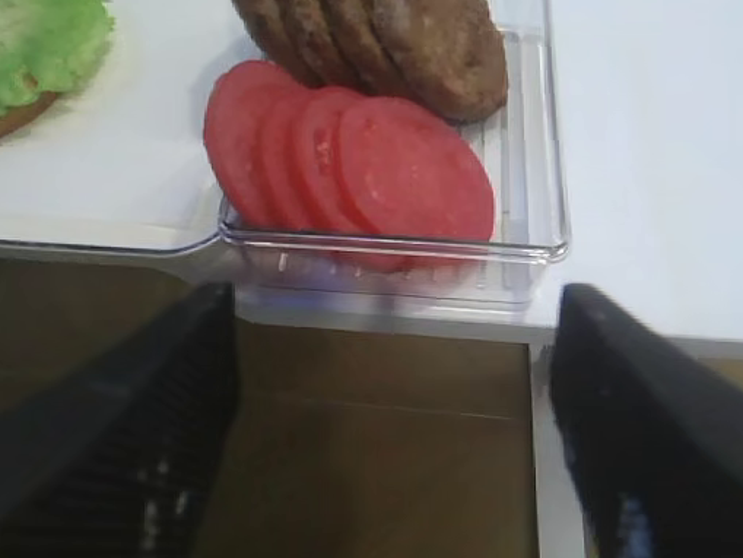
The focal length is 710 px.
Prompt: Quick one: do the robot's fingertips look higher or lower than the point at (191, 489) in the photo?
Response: higher

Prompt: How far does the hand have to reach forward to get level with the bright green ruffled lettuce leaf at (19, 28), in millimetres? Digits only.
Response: 271

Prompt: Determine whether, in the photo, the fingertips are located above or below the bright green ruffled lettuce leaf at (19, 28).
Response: below

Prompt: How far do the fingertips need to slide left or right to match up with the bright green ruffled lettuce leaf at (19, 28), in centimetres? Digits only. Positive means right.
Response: -19.3

